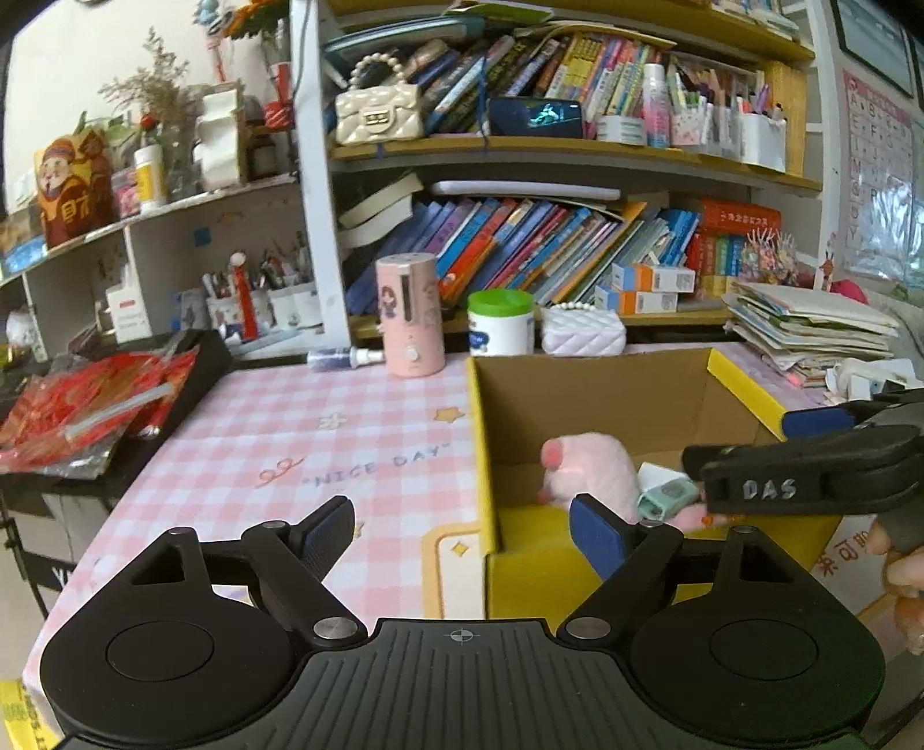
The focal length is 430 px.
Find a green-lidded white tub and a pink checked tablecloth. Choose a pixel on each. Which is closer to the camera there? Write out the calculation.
Green-lidded white tub: at (501, 323), depth ≈ 57.8 cm
Pink checked tablecloth: at (324, 427), depth ≈ 51.2 cm
Compare the depths: 51.2 < 57.8
Answer: pink checked tablecloth
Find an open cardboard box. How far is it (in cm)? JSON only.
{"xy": [595, 398], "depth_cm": 39.3}
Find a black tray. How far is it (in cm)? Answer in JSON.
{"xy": [197, 378], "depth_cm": 58.2}
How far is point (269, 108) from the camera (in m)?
0.582
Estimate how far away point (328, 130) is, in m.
0.558
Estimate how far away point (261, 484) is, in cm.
41.6
